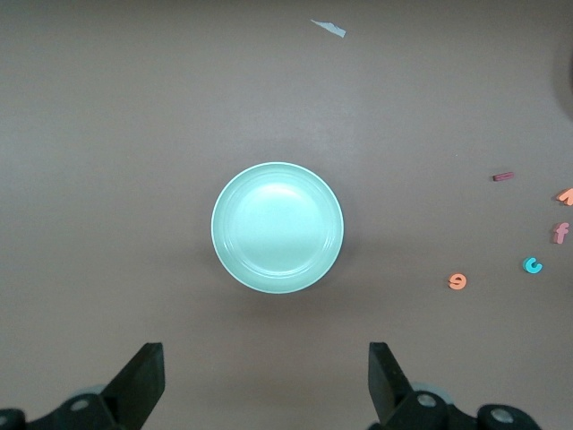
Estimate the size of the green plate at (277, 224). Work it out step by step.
True size ≈ 19.6 cm
Opposite edges: (211, 227), (343, 227)
Apparent size = 343 - 211 = 132 px
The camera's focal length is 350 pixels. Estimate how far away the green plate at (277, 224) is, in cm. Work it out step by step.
Depth = focal length * true size / apparent size = 350 * 19.6 / 132 = 52.0 cm
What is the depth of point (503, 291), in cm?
54.3
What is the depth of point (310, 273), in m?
0.528
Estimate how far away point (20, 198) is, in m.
0.543
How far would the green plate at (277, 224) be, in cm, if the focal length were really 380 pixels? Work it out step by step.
Depth = focal length * true size / apparent size = 380 * 19.6 / 132 = 56.4 cm
